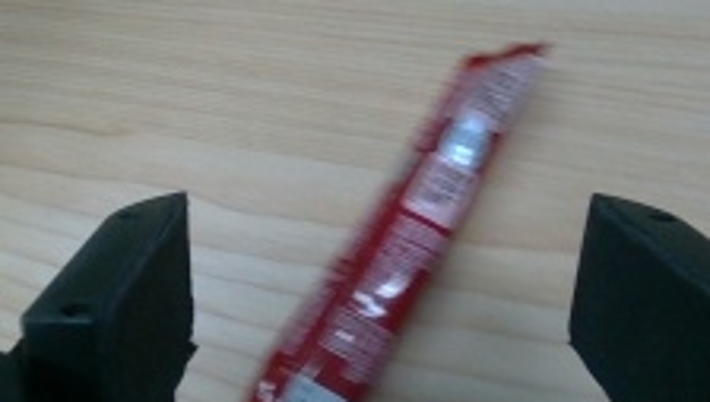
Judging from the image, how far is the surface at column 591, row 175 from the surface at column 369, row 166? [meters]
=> 0.055 meters
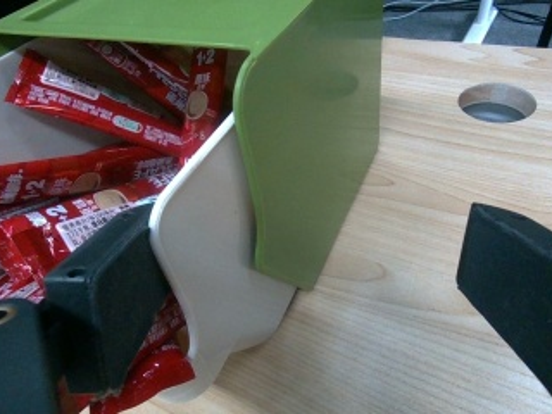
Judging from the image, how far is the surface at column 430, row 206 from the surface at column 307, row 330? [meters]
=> 0.102 meters
